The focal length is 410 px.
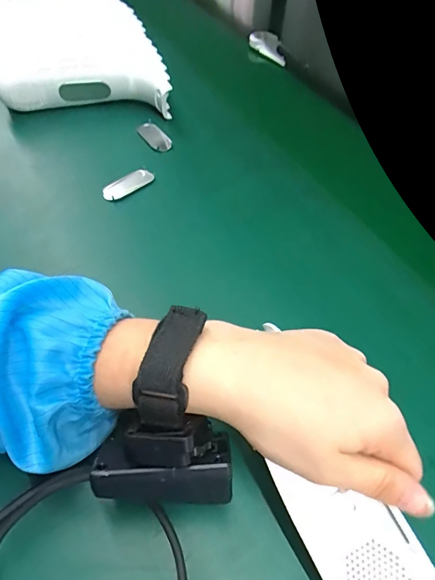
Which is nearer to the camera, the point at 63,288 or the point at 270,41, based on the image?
the point at 63,288

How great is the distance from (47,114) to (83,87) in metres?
0.057

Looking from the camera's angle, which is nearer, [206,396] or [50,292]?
[206,396]

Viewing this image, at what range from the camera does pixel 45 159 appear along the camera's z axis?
45.4 centimetres

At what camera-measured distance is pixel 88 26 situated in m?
0.617

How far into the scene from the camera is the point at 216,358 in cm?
19.4

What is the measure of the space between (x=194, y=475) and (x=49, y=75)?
0.475m

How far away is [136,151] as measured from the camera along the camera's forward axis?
45.5 cm

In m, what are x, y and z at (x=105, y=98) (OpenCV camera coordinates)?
(-0.138, -0.237, 0.503)

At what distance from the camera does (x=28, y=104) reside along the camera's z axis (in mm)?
497

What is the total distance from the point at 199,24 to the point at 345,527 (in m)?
1.273

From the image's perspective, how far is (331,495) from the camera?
227 mm

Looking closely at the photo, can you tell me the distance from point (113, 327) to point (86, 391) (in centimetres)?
3.5

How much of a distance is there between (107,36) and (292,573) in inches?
29.39

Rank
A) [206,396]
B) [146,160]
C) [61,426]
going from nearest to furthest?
[206,396] → [61,426] → [146,160]

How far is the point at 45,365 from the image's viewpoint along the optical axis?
0.650ft

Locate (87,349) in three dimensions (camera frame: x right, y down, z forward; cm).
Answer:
(-6.6, 3.0, 20.7)

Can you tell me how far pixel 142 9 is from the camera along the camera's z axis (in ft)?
3.349

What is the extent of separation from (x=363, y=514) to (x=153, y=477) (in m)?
0.118

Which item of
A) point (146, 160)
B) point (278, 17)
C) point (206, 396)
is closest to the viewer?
point (206, 396)

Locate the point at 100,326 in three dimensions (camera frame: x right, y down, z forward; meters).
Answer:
(-0.062, 0.019, 0.215)

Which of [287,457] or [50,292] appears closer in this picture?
[287,457]

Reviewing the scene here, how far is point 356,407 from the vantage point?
19.7 centimetres
